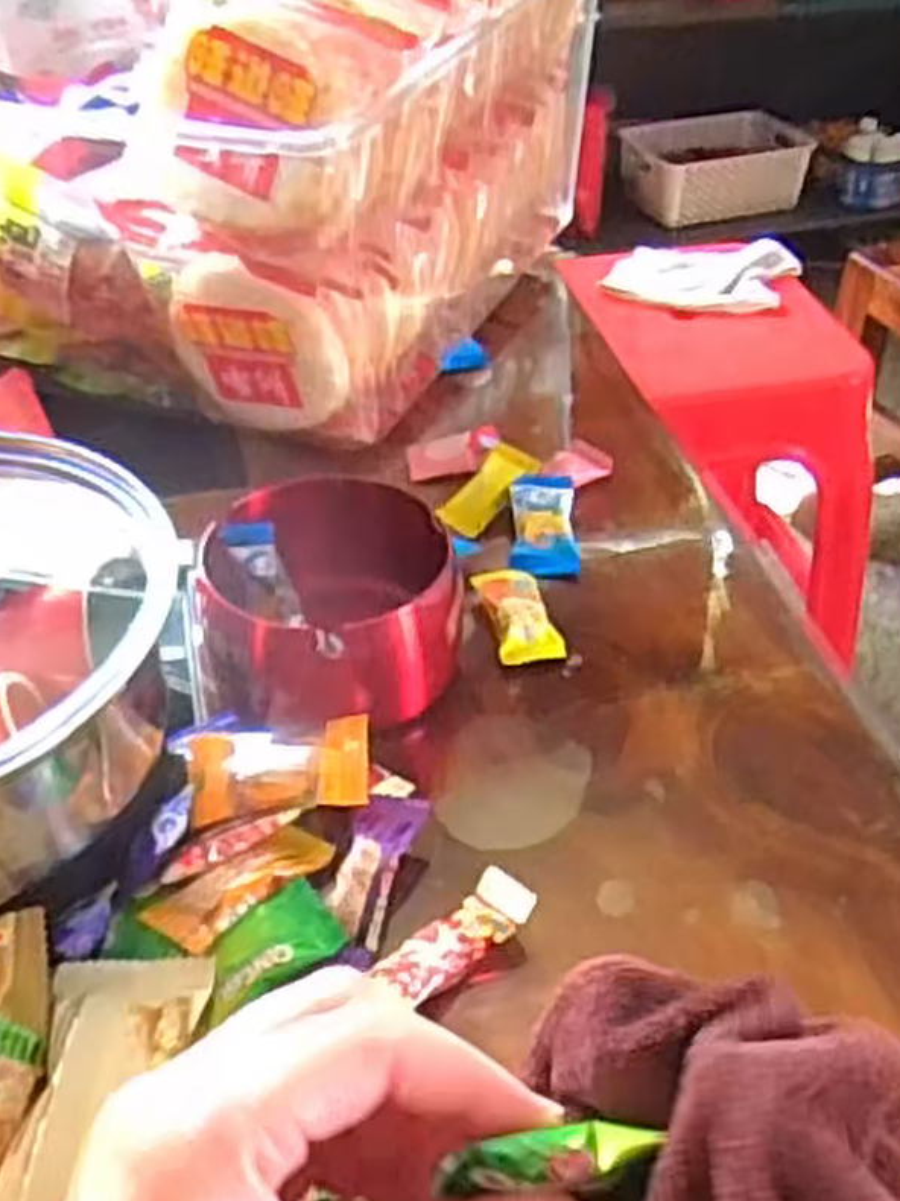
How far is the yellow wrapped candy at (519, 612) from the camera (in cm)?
44.7
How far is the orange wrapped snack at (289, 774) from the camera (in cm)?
37.1
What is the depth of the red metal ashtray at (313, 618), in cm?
40.7
